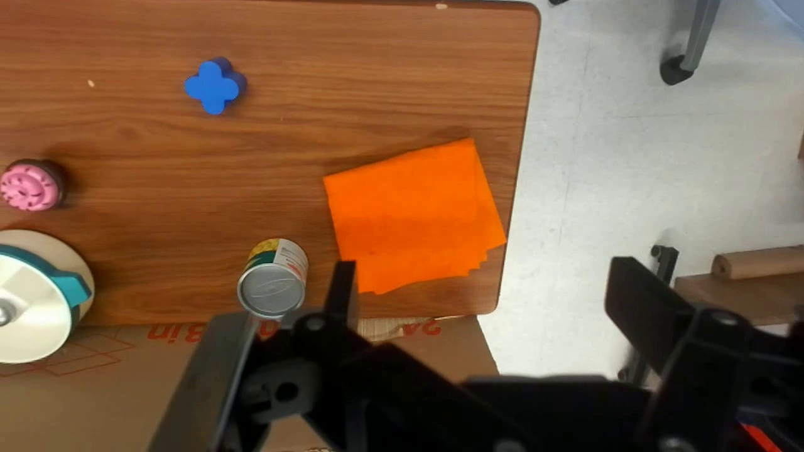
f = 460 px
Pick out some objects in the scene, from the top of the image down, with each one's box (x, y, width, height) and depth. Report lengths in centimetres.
1. blue flower-shaped block: [185, 57, 62, 58], 38.7 cm
2. orange cloth: [324, 138, 182, 156], 49.0 cm
3. pink toy cupcake: [0, 159, 65, 53], 40.2 cm
4. tin can: [237, 239, 71, 81], 46.3 cm
5. white pot lid: [0, 244, 92, 119], 43.4 cm
6. brown cardboard tube: [711, 245, 93, 35], 147.1 cm
7. cardboard box: [0, 316, 497, 136], 44.8 cm

